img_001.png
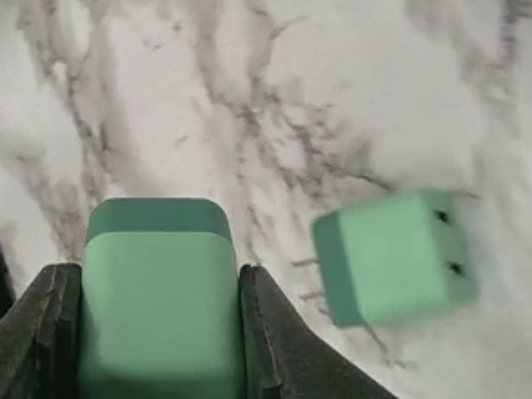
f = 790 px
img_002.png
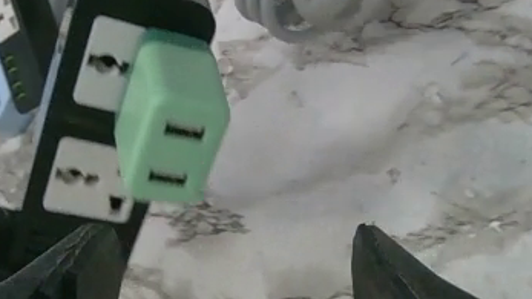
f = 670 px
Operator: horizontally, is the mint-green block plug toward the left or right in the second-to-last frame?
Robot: Right
